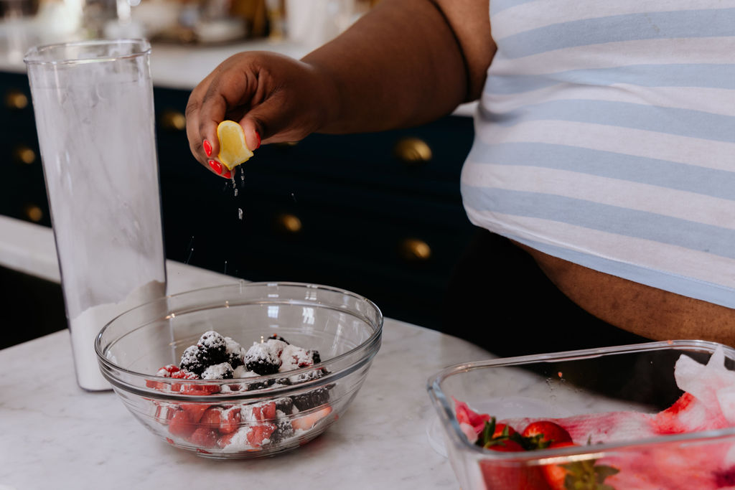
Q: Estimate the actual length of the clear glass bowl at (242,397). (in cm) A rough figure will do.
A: approximately 22 centimetres
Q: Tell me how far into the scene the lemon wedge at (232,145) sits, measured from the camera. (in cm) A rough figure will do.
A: approximately 98 centimetres
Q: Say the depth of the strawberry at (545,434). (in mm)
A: approximately 801 millimetres
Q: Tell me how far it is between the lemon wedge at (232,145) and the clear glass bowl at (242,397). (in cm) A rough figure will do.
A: approximately 22 centimetres
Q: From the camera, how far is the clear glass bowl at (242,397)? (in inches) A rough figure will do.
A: approximately 35 inches
